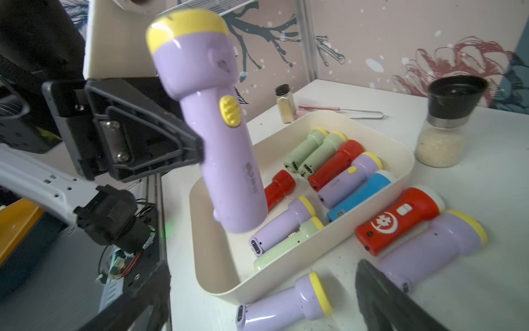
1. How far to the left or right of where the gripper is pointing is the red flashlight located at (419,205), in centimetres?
21.4 cm to the right
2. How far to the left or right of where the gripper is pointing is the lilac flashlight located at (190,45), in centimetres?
3.7 cm to the left
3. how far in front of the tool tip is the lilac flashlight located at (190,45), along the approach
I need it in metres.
0.042 m
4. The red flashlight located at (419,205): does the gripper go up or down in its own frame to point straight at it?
down
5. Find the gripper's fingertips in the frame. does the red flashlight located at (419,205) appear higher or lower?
higher
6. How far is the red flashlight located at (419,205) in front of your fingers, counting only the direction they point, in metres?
0.143 m
